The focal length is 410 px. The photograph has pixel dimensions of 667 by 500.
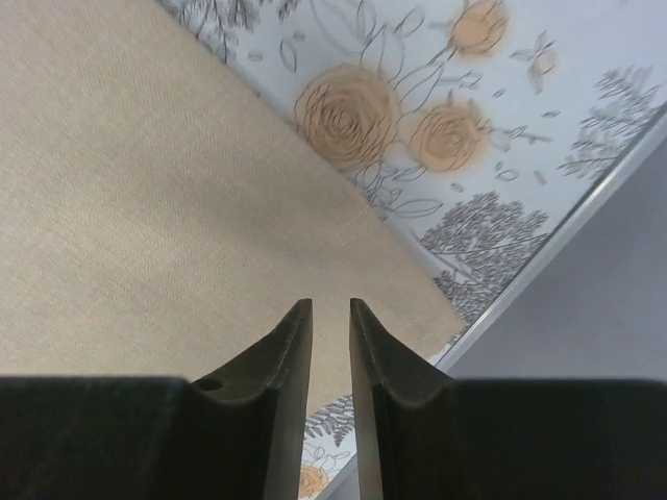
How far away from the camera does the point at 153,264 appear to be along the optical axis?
0.579ft

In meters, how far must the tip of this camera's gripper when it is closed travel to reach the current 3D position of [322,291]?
0.05

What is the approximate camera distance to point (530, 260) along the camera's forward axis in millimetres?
199

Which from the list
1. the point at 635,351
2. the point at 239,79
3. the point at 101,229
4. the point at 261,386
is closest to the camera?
the point at 261,386

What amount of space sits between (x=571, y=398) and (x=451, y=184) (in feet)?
0.49

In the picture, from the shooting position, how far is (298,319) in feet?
0.39

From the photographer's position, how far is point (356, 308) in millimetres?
130

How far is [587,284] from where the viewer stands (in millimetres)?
220

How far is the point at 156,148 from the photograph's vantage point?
152mm

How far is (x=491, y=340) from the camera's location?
23.5cm

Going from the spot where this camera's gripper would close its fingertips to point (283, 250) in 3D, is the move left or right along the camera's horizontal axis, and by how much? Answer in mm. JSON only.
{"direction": "left", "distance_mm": 21}

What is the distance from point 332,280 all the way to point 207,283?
0.06 meters

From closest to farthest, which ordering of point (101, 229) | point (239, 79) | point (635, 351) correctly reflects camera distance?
1. point (239, 79)
2. point (101, 229)
3. point (635, 351)

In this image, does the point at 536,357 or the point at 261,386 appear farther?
the point at 536,357

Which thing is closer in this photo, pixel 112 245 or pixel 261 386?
pixel 261 386

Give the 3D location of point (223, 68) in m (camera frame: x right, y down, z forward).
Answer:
(-0.038, -0.065, 0.141)

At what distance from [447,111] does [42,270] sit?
0.18m

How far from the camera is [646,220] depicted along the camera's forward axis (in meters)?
0.20

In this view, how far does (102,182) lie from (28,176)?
26 mm

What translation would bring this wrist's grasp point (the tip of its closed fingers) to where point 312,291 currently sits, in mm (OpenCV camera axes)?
(-9, -2, 45)

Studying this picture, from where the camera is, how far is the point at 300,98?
0.489 ft

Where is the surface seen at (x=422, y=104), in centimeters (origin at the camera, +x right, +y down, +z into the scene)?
(3.4, -5.7, 15.5)

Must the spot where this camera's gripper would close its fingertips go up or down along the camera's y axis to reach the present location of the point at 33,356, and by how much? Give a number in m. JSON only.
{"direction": "down", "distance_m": 0.030}

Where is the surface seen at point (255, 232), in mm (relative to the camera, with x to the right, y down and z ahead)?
(-33, -9, 175)

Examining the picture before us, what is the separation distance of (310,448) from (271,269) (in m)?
0.14

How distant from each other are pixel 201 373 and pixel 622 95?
229mm

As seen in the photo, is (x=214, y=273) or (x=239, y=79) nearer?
(x=239, y=79)
